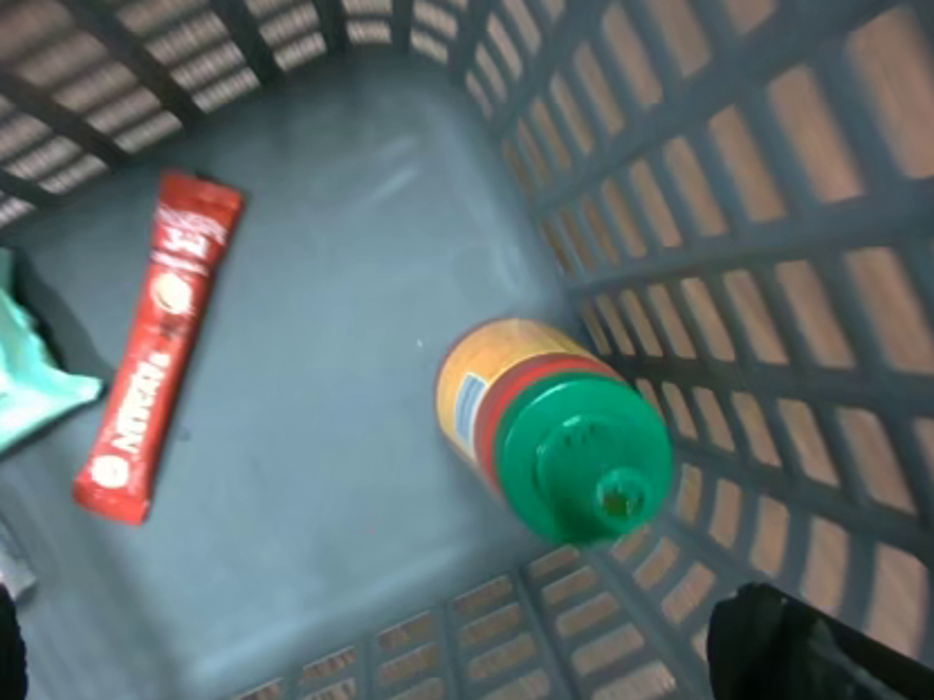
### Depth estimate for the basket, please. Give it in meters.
Approx. 0.165m.

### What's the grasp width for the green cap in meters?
Approx. 0.041m.

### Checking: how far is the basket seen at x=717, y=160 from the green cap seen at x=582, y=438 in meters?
Approx. 0.070m.

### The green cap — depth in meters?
Approx. 0.166m.

